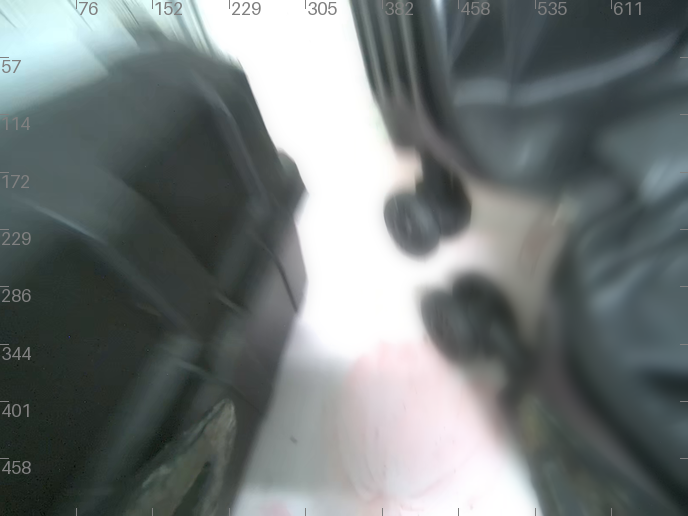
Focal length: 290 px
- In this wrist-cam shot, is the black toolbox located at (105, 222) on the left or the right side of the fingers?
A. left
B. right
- A. left
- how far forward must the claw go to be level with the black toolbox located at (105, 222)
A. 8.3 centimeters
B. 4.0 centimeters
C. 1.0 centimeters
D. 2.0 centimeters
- C. 1.0 centimeters
